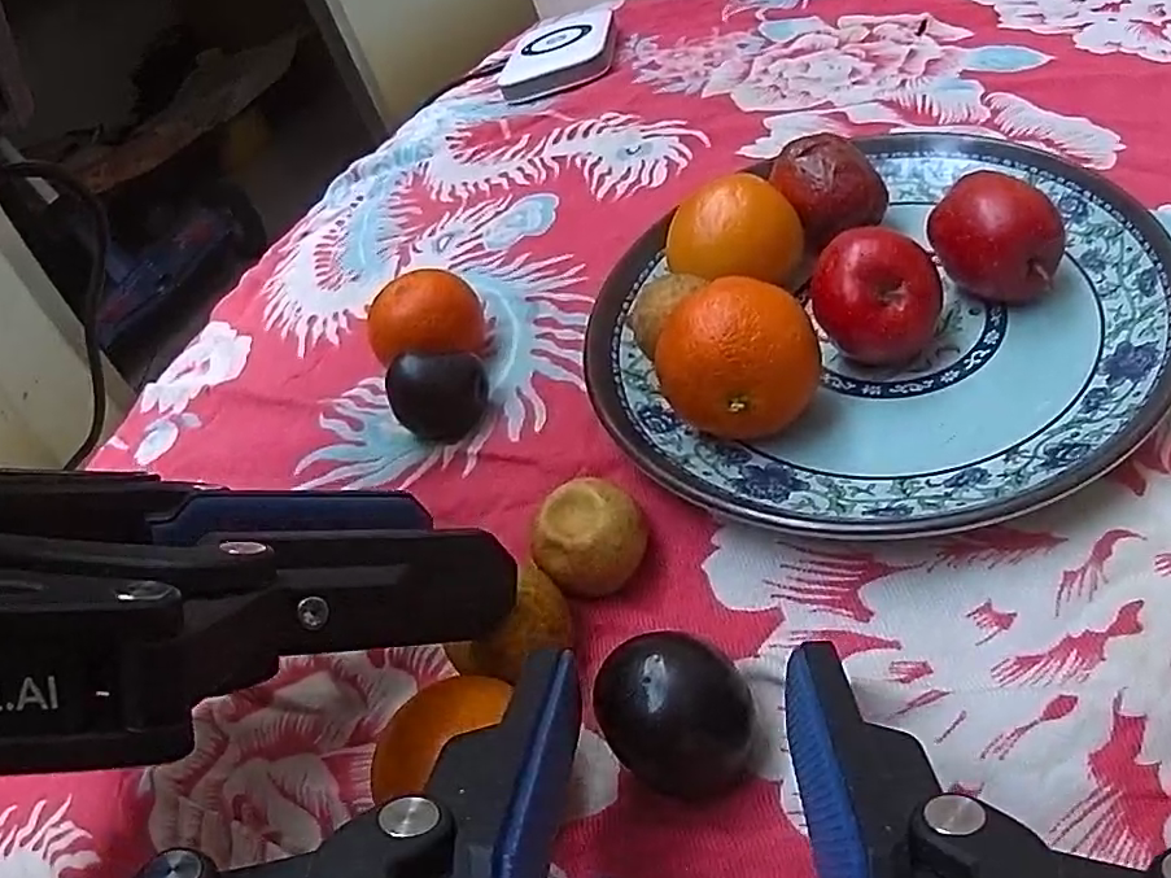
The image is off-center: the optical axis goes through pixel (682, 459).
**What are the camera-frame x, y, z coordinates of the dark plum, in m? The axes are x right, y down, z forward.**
(-0.002, 0.037, 0.114)

